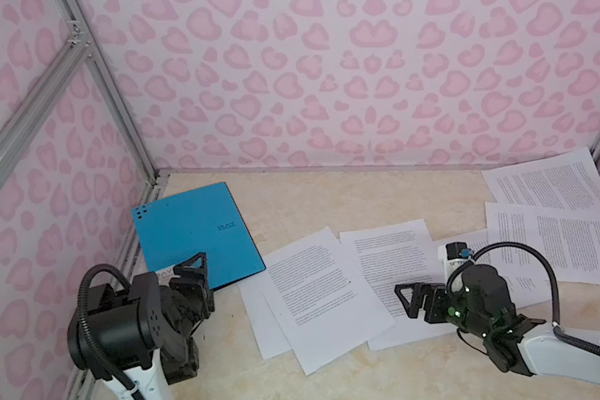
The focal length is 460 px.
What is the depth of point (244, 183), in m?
1.217
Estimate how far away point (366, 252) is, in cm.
106.4
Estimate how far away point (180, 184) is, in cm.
121.2
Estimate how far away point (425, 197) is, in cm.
118.0
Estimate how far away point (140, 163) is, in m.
1.215
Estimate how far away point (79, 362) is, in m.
0.534
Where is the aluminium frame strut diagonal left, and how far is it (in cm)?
(36, 106), 78.7 cm
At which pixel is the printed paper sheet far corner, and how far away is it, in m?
(521, 183), 1.206 m
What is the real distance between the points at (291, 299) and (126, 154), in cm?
58.2
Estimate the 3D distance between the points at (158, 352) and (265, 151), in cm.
72.2
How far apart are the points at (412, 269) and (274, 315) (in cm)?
31.8
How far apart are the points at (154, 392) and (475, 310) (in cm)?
47.7
